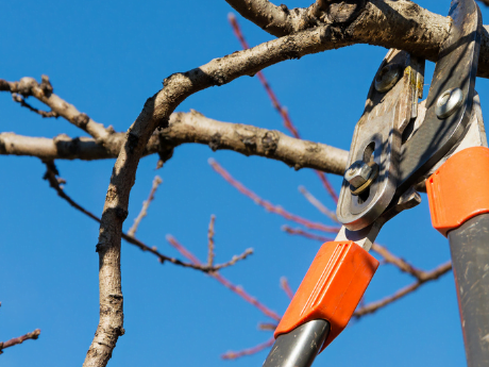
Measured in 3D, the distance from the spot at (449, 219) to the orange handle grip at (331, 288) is 79 mm.
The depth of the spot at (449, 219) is 539 mm.
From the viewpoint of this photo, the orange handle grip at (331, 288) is 560 mm away.
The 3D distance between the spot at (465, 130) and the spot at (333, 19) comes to 106 mm.
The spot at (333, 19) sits 602 mm from the camera.
